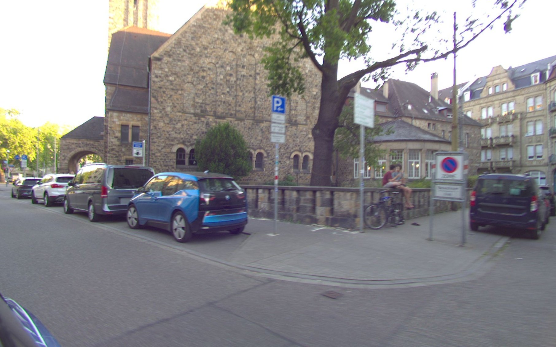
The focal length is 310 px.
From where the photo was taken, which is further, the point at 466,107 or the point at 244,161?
the point at 466,107

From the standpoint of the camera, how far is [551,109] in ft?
141

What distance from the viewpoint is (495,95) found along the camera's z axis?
51408 millimetres

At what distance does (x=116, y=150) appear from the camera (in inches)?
984

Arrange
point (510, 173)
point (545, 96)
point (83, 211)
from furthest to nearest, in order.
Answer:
1. point (545, 96)
2. point (83, 211)
3. point (510, 173)

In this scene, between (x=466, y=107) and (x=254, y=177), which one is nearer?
(x=254, y=177)

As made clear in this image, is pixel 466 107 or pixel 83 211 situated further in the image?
pixel 466 107

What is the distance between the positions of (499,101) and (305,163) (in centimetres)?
4080

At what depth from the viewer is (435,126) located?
125ft

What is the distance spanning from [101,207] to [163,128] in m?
16.0

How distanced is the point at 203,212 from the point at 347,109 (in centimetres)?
815

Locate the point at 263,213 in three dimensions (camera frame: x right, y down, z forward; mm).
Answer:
(-485, 1323, 10264)

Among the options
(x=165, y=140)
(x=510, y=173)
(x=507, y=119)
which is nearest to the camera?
(x=510, y=173)

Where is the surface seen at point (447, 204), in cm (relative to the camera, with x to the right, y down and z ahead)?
(826, 148, 1505)

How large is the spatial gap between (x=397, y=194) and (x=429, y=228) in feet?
4.41

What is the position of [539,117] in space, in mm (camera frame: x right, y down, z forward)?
(38710, -7996, 45760)

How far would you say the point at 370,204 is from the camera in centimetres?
872

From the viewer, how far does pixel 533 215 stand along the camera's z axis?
833cm

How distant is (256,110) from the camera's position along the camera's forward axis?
89.7ft

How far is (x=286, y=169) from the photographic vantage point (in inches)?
1120

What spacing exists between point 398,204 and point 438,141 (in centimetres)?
2111

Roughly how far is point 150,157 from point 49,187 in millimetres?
9435

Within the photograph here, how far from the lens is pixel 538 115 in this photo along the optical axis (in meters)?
45.7
